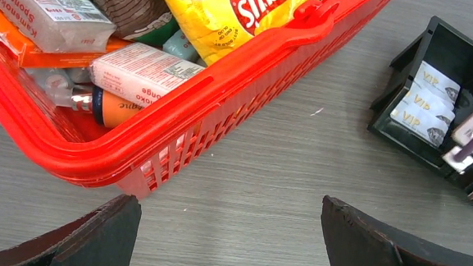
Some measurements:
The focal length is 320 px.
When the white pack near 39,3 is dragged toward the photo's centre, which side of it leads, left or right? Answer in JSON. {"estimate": "right"}
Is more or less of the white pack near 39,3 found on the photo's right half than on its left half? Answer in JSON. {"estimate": "less"}
